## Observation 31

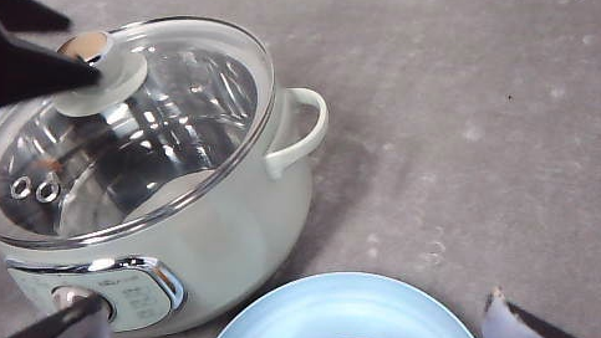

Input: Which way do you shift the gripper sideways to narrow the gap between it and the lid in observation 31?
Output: left
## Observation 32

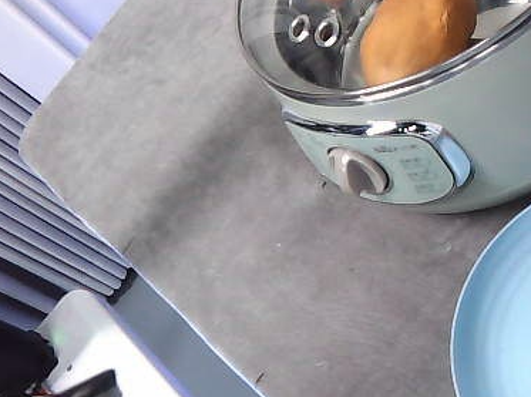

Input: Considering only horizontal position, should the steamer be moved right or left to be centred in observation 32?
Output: left
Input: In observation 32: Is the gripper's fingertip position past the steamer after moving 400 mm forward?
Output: yep
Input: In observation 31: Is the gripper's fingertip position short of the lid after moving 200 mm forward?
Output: yep
